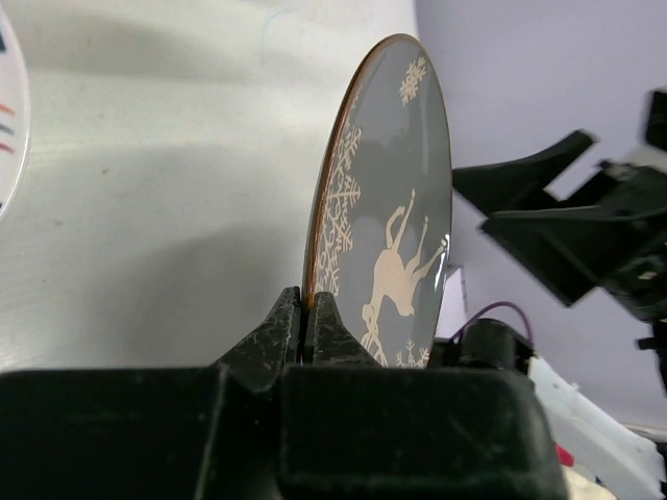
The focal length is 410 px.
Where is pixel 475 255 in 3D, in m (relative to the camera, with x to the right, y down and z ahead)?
(0.274, 0.003, 0.745)

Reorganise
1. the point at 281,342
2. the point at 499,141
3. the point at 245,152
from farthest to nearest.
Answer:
the point at 499,141 > the point at 245,152 > the point at 281,342

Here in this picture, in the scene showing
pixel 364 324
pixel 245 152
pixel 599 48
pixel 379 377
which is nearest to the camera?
pixel 379 377

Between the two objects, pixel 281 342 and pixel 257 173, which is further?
pixel 257 173

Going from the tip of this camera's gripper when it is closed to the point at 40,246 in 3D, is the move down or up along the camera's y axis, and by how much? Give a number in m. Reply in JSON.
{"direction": "up", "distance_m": 0.020}

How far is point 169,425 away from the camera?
0.032 meters

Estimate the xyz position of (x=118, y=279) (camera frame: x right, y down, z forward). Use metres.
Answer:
(-0.115, 0.014, 0.226)

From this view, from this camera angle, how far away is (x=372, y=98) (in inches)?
6.88

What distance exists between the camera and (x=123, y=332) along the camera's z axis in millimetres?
227

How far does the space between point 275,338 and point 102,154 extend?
0.593ft

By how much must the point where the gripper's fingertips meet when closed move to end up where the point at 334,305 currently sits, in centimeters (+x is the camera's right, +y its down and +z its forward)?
(0.8, -0.1, -2.4)

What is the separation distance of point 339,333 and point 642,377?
79.2cm

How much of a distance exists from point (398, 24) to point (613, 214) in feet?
1.486

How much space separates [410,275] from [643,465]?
40.8cm

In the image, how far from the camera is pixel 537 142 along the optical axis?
641 mm

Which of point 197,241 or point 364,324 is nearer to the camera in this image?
point 364,324

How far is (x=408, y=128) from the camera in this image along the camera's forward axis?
22.0cm

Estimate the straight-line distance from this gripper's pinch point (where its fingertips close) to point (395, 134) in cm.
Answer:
10.6

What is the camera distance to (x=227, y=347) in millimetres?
292

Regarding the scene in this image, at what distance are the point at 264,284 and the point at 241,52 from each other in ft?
0.588

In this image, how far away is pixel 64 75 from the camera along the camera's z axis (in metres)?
0.204

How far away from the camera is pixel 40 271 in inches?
7.61

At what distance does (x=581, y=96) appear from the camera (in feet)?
1.957

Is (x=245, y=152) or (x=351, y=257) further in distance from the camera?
(x=245, y=152)

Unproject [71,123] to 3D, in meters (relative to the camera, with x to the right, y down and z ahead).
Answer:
(-0.130, -0.067, 0.207)

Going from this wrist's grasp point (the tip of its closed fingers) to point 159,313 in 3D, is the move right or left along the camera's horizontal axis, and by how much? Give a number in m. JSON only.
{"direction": "left", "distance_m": 0.095}

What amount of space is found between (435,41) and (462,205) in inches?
10.99
